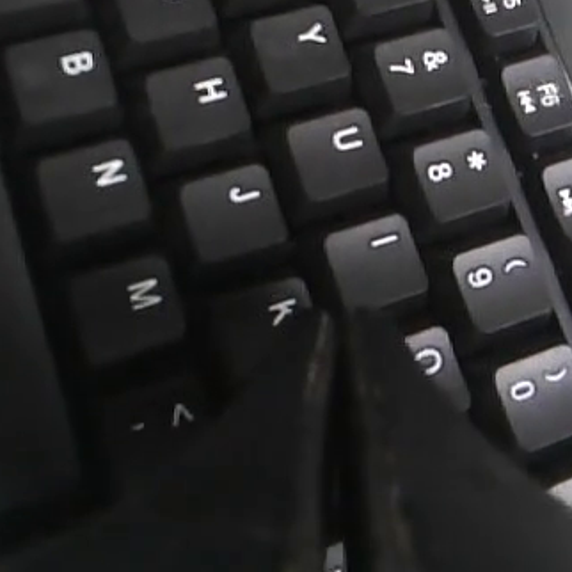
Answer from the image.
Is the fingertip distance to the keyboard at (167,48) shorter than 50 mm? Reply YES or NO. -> NO.
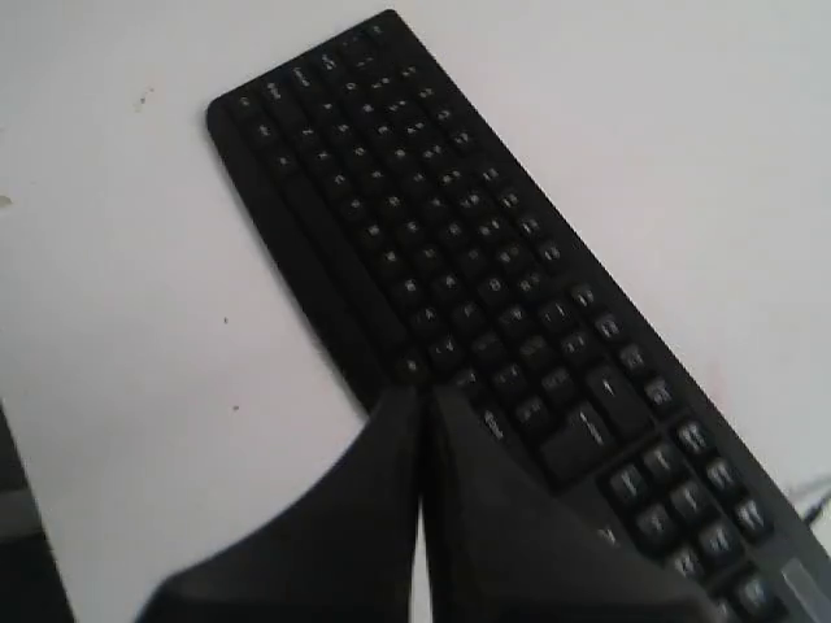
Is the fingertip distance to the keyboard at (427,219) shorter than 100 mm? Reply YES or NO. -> NO.
